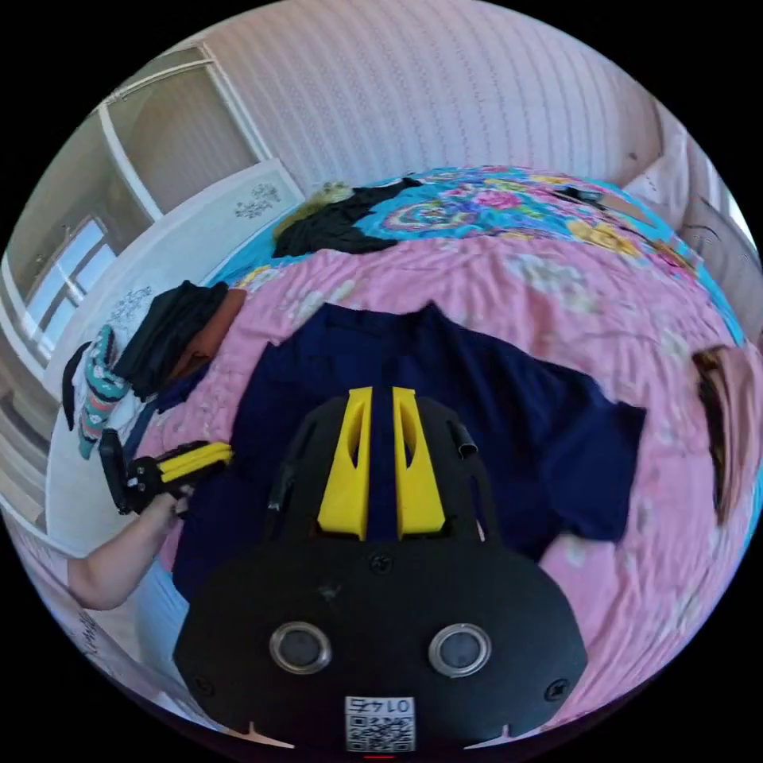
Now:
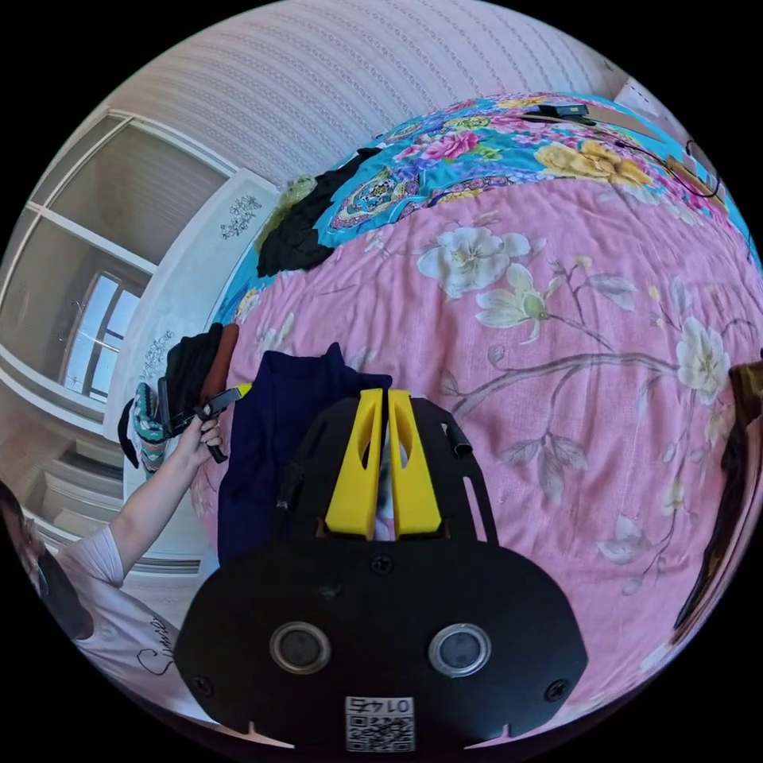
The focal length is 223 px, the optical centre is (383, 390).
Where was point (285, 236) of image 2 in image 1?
[319, 225]
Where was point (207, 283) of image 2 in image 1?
[206, 253]
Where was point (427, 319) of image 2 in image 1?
[523, 303]
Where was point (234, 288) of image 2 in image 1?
[232, 266]
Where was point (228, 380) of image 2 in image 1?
[227, 341]
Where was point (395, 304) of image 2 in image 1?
[490, 288]
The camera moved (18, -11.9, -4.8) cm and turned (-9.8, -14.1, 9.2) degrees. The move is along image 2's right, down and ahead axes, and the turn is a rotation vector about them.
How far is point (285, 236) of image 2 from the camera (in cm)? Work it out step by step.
In image 1: (319, 225)
Lens distortion: too large to triangulate
Depth by eye: about 66.2 cm
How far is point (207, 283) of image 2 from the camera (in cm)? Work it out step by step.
In image 1: (206, 253)
Lens distortion: too large to triangulate
Depth by eye: about 100.0 cm
